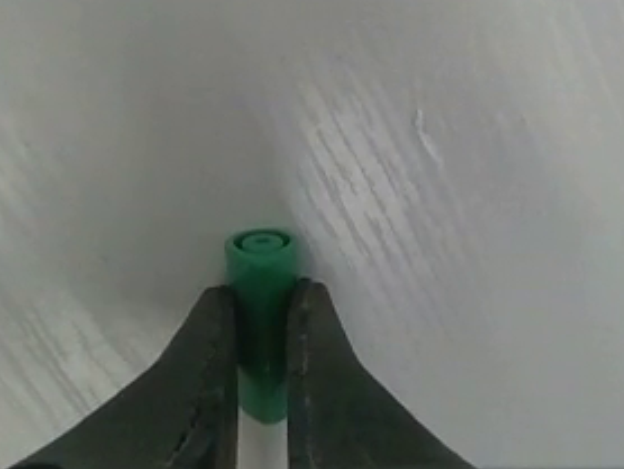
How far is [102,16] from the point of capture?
5.11 inches

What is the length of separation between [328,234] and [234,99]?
2.8 cm

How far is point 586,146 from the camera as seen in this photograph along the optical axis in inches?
5.86

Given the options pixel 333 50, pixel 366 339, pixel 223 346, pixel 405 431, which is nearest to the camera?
pixel 405 431

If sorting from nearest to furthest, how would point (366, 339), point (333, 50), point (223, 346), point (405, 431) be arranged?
point (405, 431) → point (223, 346) → point (333, 50) → point (366, 339)

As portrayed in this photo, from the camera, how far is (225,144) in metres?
0.141

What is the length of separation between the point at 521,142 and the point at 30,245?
0.082m

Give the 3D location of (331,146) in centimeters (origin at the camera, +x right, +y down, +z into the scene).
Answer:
(0.3, -1.4, 14.3)

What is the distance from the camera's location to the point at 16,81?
13.2 centimetres

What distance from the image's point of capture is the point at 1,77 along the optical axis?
13.2 cm

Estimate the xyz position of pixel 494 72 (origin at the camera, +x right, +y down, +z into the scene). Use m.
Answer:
(0.029, -0.026, 0.141)

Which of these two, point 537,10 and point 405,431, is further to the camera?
point 537,10

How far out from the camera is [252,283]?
137mm

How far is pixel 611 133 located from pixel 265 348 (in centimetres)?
6.8

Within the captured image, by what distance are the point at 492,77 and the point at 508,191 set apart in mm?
20

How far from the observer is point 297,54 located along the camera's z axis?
0.136 meters

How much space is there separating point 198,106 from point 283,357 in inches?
1.64

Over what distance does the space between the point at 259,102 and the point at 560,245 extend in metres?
0.059

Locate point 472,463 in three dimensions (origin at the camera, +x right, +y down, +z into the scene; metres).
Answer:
(0.031, 0.043, 0.172)

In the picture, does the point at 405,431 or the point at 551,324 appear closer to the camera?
the point at 405,431

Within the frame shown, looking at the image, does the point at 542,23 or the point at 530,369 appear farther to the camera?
the point at 530,369

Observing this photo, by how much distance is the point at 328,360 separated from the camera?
107 mm

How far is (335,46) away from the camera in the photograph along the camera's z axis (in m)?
0.136
